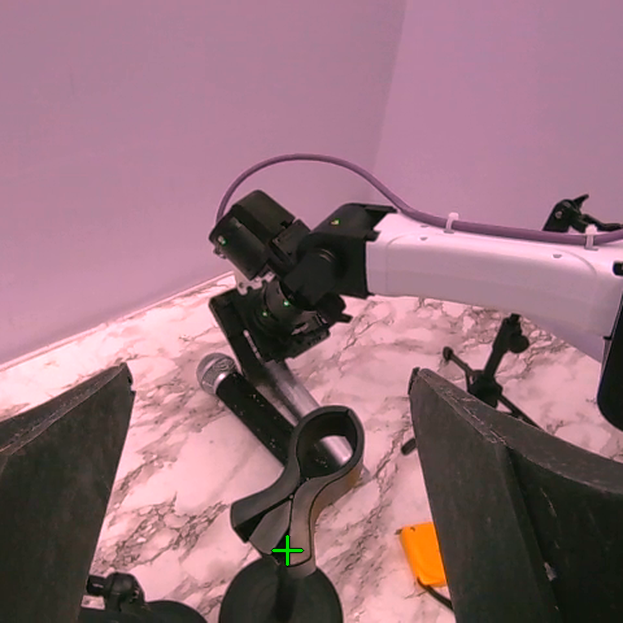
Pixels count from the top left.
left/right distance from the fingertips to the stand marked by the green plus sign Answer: right 4mm
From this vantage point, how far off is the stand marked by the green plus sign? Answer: 274mm
